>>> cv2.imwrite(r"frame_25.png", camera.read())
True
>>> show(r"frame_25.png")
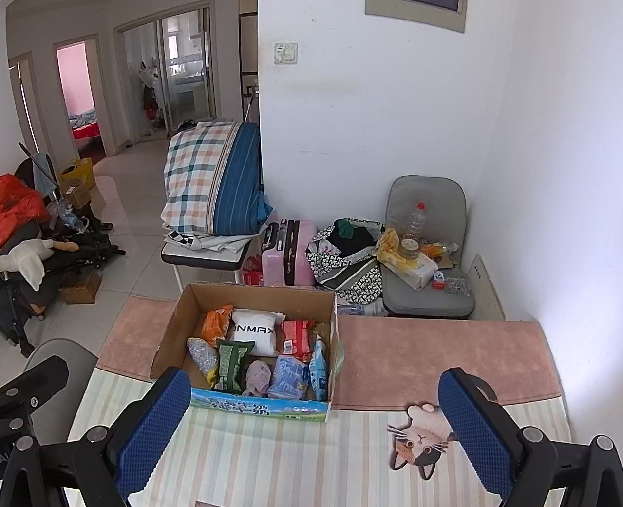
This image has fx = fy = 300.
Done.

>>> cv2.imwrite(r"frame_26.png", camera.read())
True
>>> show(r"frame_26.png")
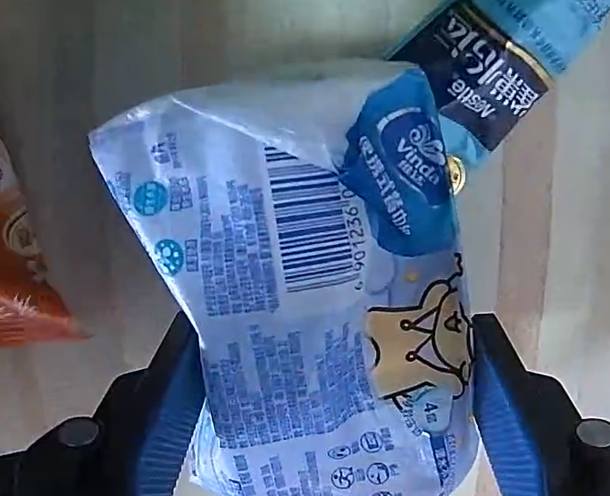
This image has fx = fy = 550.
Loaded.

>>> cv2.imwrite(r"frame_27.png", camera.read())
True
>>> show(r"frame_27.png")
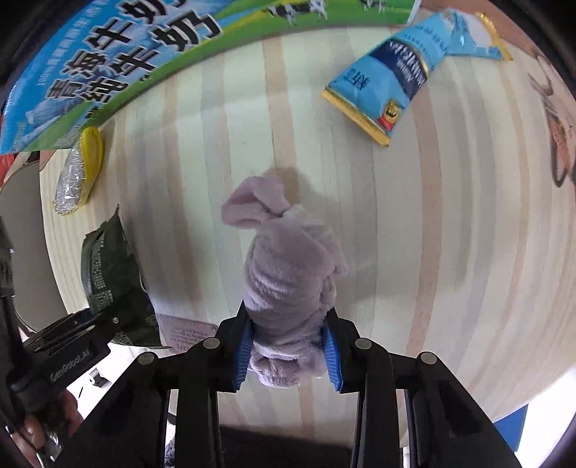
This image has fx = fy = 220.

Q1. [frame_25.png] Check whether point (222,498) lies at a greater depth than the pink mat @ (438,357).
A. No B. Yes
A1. A

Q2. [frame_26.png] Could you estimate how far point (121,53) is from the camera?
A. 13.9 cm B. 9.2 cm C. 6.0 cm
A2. A

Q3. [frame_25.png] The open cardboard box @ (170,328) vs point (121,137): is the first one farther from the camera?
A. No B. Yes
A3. A

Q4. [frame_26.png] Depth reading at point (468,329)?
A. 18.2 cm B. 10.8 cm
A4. B

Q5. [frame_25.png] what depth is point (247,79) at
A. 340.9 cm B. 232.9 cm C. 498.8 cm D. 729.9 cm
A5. A

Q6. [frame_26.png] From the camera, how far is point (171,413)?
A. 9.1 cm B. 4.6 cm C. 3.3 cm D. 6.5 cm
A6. A

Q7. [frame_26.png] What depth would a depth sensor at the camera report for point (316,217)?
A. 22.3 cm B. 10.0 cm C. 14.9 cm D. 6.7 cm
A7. B

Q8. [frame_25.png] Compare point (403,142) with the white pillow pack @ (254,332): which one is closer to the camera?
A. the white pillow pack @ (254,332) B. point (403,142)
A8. A

